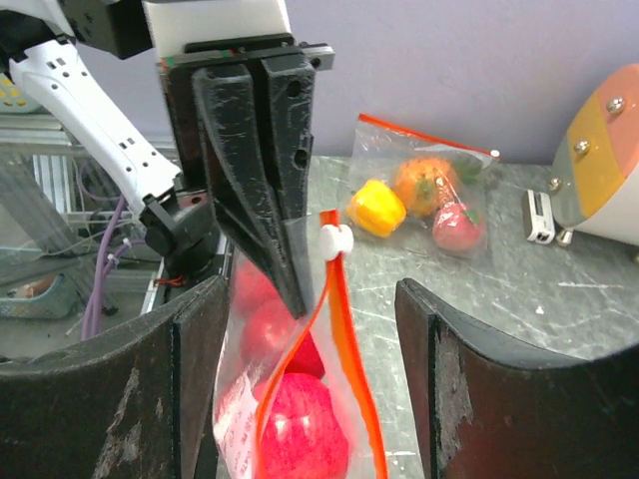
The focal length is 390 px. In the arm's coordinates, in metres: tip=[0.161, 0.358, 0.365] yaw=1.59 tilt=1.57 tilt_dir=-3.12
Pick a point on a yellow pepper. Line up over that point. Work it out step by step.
Yellow pepper: pixel (375, 209)
Going straight down, the gripper lands at: (313, 341)
Gap right in the picture ≈ 0.095 m
Gap up in the picture ≈ 0.316 m
Picture right, in the arm's axes = (cos(yaw), sin(yaw)) = (cos(1.59), sin(1.59)) = (-0.019, 1.000)
Picture up, in the arm's axes = (-sin(yaw), cos(yaw)) = (-1.000, -0.019)
Move = gap right × picture right + gap up × picture up = 0.095 × (-0.019, 1.000) + 0.316 × (-1.000, -0.019) = (-0.318, 0.089) m
Goal = tip + move = (0.161, 0.358) + (-0.318, 0.089) = (-0.157, 0.447) m
Length of the move = √((-0.318)² + 0.089²) = 0.330 m
Lined up before the move (within 0.02 m)? 0.330 ≥ 0.02, so no
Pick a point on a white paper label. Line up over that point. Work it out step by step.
White paper label: pixel (234, 429)
Going straight down, the gripper lands at: (313, 341)
Gap right in the picture ≈ -0.042 m
Gap up in the picture ≈ -0.026 m
Picture right, in the arm's axes = (cos(yaw), sin(yaw)) = (cos(1.59), sin(1.59)) = (-0.019, 1.000)
Picture up, in the arm's axes = (-sin(yaw), cos(yaw)) = (-1.000, -0.019)
Move = gap right × picture right + gap up × picture up = -0.042 × (-0.019, 1.000) + (-0.026) × (-1.000, -0.019) = (0.027, -0.042) m
Goal = tip + move = (0.161, 0.358) + (0.027, -0.042) = (0.188, 0.316) m
Length of the move = √(0.027² + (-0.042)²) = 0.050 m
Lined up before the move (within 0.02 m)? 0.050 ≥ 0.02, so no
